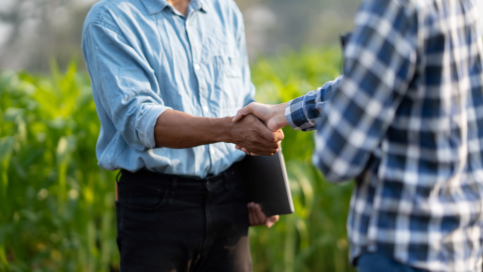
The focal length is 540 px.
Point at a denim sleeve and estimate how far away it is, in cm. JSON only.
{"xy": [122, 84], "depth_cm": 143.3}
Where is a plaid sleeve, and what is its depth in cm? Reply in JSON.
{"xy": [309, 106], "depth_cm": 137.2}
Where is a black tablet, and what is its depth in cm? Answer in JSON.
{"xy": [268, 183], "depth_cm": 160.3}
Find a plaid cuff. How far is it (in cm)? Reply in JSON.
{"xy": [298, 115], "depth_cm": 139.9}
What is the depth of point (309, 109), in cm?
137.2
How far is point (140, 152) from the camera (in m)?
1.476
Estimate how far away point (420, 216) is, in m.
1.040
